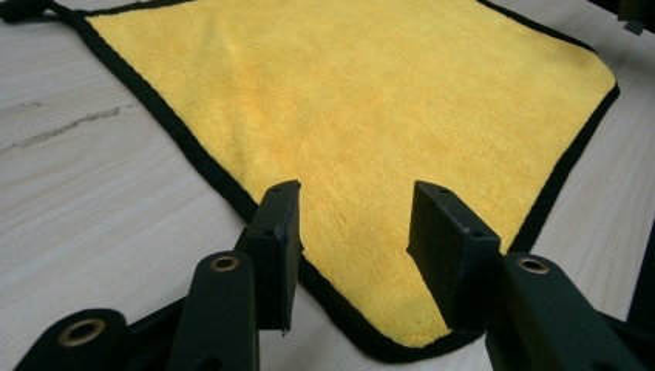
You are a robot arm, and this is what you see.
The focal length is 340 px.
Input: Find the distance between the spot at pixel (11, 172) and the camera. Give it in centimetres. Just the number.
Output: 15.5
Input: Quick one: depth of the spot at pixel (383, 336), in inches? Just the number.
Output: 5.7
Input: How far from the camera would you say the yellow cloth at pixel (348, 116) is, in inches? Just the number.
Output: 8.8
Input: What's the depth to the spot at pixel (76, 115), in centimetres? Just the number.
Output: 18.1
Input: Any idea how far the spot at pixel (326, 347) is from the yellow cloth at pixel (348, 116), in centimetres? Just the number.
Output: 14.2
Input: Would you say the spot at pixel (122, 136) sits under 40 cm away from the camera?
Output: Yes.
